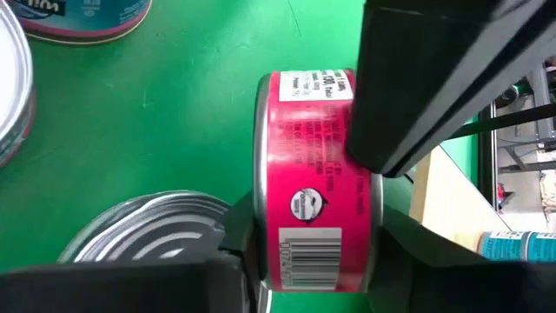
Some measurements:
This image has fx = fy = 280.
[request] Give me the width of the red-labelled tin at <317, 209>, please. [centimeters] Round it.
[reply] 3 centimeters.
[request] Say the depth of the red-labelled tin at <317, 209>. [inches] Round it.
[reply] 3 inches.
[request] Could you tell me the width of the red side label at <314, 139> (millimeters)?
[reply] 31 millimeters.
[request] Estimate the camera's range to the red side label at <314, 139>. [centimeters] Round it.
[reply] 8 centimeters.
